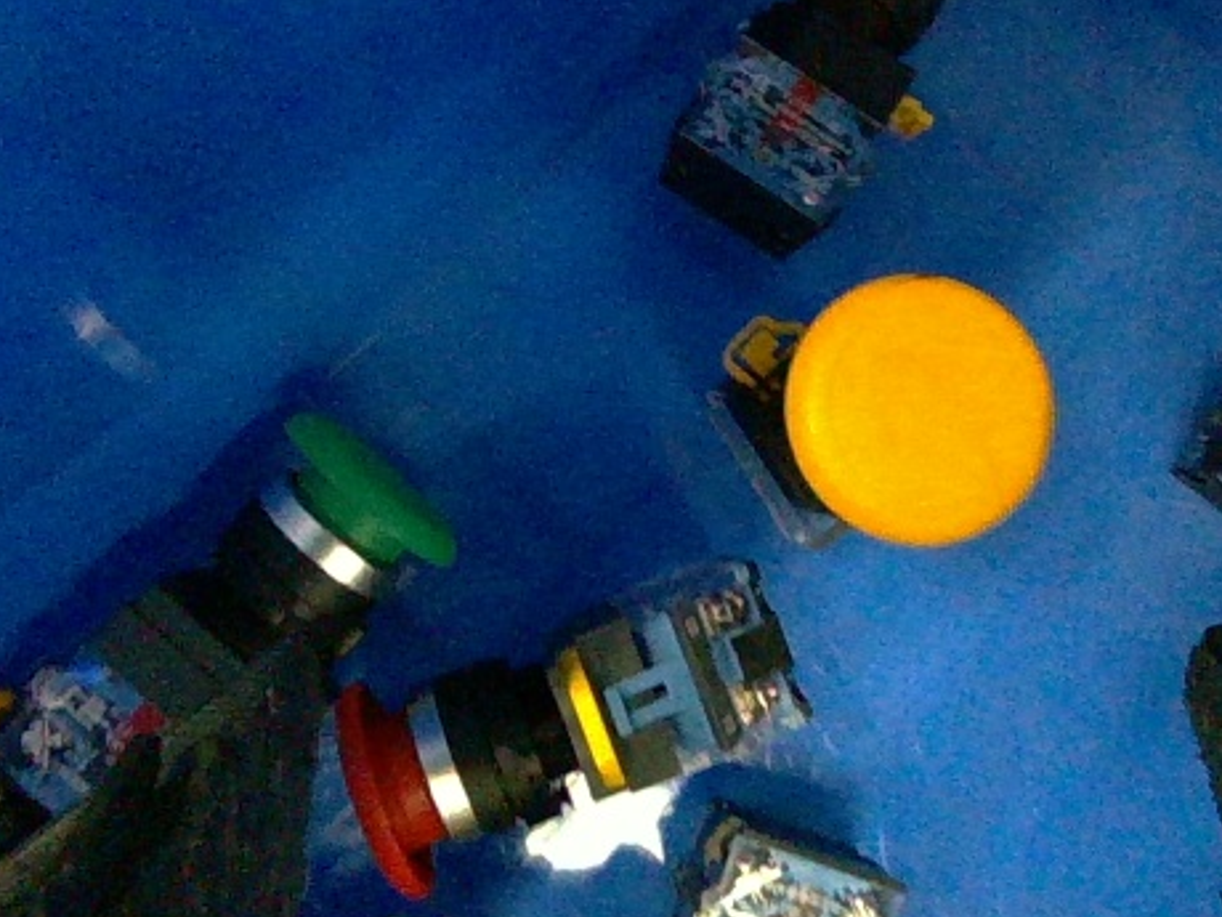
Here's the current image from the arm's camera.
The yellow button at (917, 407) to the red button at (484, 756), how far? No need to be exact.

roughly 4 inches

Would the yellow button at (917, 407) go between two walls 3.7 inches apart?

yes

